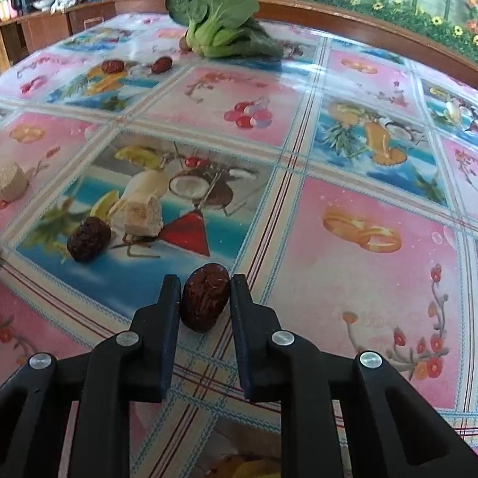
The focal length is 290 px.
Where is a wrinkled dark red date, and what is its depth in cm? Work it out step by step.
Position in the image: (206, 287)
Edge pixels: (187, 326), (221, 265)
Apparent size = sqrt((221 - 187)**2 + (326 - 265)**2) = 70 px
Real size ~ 3.0 cm
Depth = focal length * real size / apparent size = 290 * 3.0 / 70 = 12.4 cm
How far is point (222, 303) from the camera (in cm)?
11.5
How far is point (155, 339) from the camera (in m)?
0.082
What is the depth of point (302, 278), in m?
0.136
